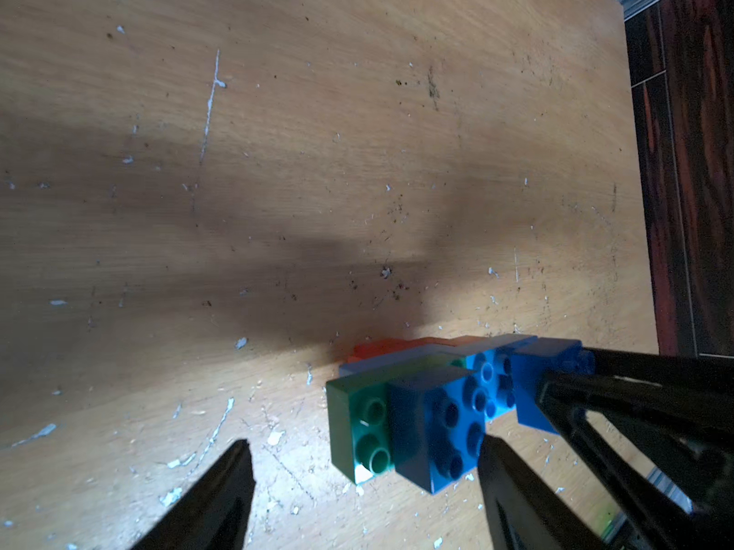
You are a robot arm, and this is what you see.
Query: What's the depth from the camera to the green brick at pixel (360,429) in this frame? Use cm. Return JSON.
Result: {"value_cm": 10.3}
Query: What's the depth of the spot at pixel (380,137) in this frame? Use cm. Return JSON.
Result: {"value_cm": 22.2}
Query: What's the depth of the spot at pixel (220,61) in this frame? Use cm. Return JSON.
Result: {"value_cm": 16.3}
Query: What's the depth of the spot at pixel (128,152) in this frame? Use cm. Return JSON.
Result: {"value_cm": 13.8}
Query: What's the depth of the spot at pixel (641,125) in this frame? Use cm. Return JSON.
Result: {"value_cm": 57.3}
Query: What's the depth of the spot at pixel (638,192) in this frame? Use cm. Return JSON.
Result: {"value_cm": 53.1}
